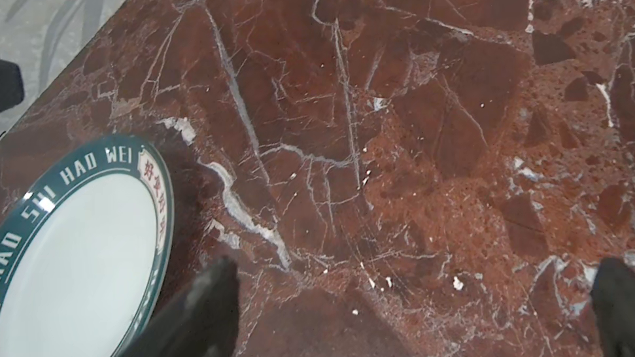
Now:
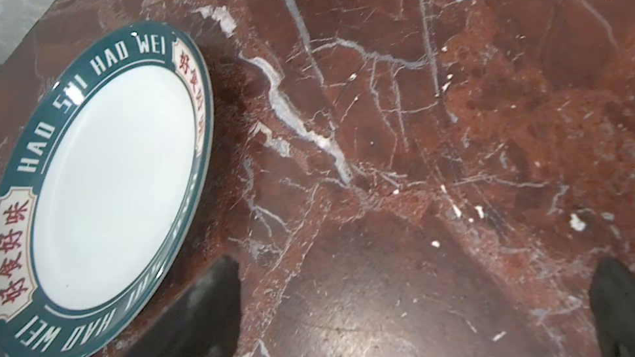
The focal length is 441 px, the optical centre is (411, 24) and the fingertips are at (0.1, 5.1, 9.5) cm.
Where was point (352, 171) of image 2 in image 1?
[290, 257]
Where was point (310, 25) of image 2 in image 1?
[259, 132]
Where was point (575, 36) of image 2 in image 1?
[458, 137]
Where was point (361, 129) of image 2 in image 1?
[299, 220]
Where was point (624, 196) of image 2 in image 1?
[489, 259]
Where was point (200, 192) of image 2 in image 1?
[160, 286]
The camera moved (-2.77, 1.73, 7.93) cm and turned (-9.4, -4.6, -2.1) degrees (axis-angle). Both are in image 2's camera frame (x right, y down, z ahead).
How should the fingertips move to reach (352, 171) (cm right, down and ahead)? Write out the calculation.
Same point in image 1: (290, 257)
Lens distortion: small
With the camera's turn undone = (290, 257) rotated by (9.4, 4.6, 2.1) degrees = (328, 164)
Parallax in x = 328 - 352 = -24 px
Pixels from centre = 328 - 411 = -83 px
Depth = (focal length × move right - pixels from centre × move ahead) / parallax = (441 × (-2.77) - (-83) × 7.93) / (-24) = (-1221.57 - (-658.19)) / (-24) = -563.38 / (-24) = 23.5 cm
Right of the camera ≈ -3.2 cm
Down from the camera ≈ 7.3 cm
Offset = (right, down, depth) - fingertips = (-3.2, 7.3, 23.5) - (0.1, 5.1, 9.5) = (-3.3, 2.2, 14.0) cm
Would the fingertips close on that exact spot? no
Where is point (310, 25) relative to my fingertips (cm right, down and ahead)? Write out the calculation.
Same point in image 1: (259, 132)
Lens distortion: small, but non-square pixels can throw off triangulation
Estimated depth ≈ 29.2 cm
Right of the camera = (x - centre x) × depth / focal length = (310 - 411) × 29.2 / 441 = -6.7 cm
Down from the camera = (y - centre y) × depth / focal length = (25 - 24) × 29.2 / 441 = 0.1 cm
Offset = (right, down, depth) - fingertips = (-6.7, 0.1, 29.2) - (0.1, 5.1, 9.5) = (-6.8, -5.0, 19.7) cm
Would the fingertips close on that exact spot? no
